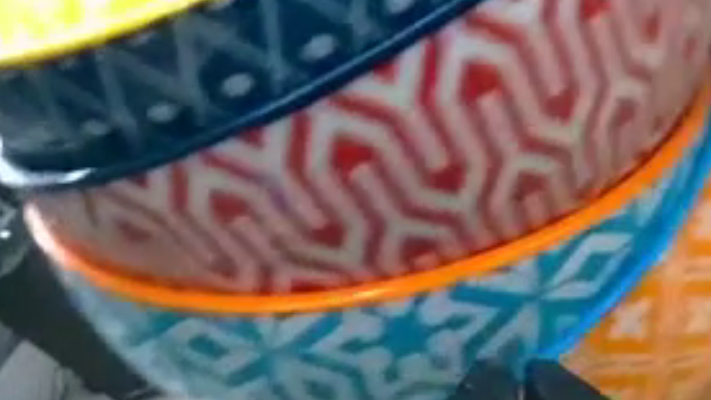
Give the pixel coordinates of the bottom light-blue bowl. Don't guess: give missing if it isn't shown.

(382, 367)

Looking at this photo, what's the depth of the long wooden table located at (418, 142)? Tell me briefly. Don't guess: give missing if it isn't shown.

missing

